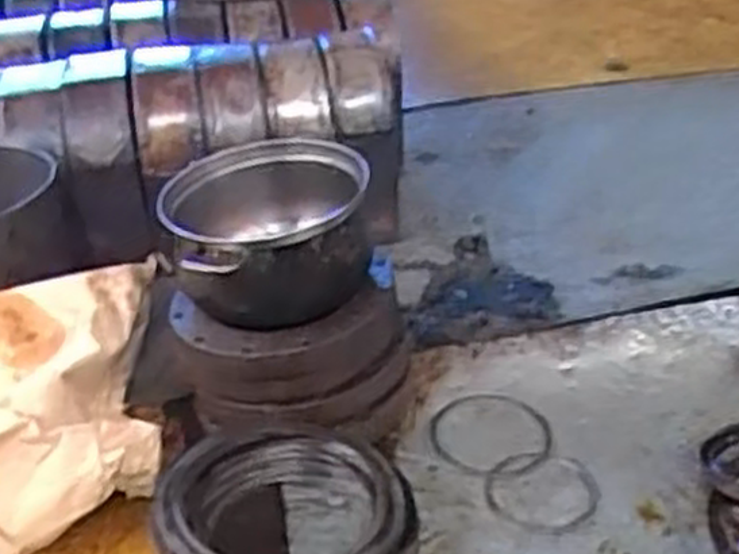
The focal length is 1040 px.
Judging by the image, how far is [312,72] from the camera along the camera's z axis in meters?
1.44

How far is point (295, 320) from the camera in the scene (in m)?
1.05

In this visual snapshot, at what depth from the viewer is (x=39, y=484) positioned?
3.242 feet

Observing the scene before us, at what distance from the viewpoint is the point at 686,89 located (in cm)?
206.5

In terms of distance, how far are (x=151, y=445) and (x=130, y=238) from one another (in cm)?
42.4

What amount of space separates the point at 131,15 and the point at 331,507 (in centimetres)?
108.4

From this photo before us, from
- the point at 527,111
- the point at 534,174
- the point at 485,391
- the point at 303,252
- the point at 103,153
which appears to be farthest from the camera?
the point at 527,111

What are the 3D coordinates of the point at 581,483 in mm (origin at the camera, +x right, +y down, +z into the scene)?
(214, 206, 1075)

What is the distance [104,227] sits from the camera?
1416mm

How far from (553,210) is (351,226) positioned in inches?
23.53

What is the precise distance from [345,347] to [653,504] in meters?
0.34

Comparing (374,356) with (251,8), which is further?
(251,8)

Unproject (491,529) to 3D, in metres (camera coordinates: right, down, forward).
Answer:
(0.116, 0.237, 1.019)

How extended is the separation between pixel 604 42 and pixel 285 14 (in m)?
0.96

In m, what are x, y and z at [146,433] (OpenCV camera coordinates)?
(-0.221, 0.153, 1.062)

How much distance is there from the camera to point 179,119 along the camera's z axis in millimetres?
1419

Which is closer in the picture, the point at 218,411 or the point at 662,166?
the point at 218,411

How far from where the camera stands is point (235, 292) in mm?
1048

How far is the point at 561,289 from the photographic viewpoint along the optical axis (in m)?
1.39

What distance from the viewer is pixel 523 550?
3.265 feet

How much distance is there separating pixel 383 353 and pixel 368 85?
19.76 inches

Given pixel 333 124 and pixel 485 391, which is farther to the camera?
pixel 333 124

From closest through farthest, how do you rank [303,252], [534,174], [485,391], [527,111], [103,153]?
[303,252]
[485,391]
[103,153]
[534,174]
[527,111]
